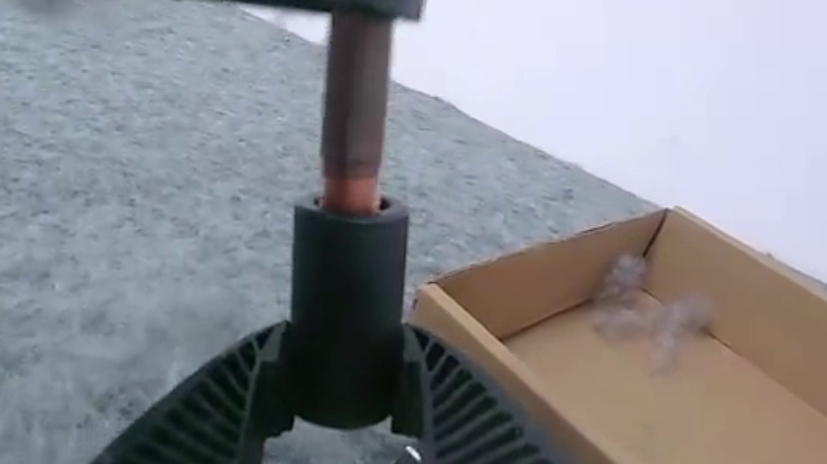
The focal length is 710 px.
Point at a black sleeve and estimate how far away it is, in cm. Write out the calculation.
Position in the image: (346, 290)
Endpoints: (290, 309), (401, 315)
Span in pixels = sqrt((401 - 290)^2 + (315 - 309)^2) = 111 px
True span: about 1.9 cm
Depth = focal length * true span / span in pixels = 710 * 1.9 / 111 = 12.2 cm
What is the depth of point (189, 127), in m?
0.36
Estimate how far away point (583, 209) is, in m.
0.42
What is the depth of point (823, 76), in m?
0.37
